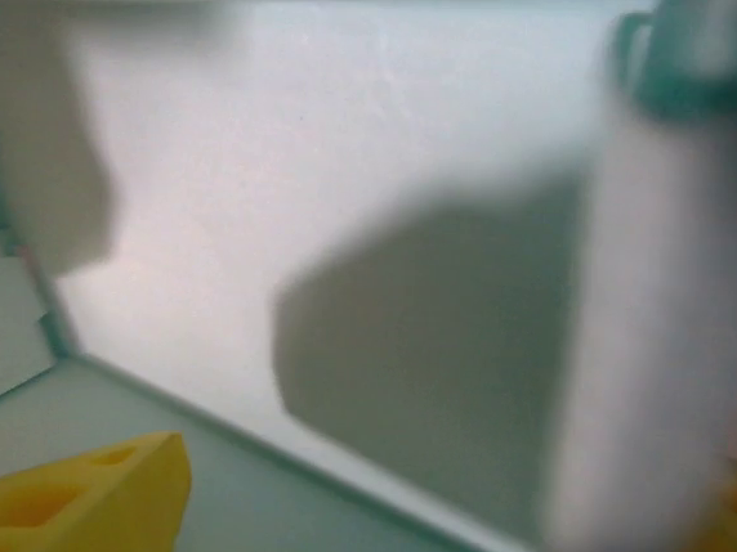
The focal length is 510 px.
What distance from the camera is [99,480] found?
0.240ft

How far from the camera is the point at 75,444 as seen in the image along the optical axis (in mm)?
119

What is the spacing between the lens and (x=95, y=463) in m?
0.079

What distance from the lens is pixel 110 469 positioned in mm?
77

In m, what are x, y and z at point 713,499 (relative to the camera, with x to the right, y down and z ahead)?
(0.046, 0.030, 0.066)

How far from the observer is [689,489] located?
68 millimetres

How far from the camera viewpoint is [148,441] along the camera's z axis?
0.086 metres

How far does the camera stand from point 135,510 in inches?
3.04

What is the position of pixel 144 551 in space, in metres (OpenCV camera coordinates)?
(-0.035, 0.043, 0.080)

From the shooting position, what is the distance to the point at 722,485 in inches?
2.72

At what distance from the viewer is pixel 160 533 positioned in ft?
0.278
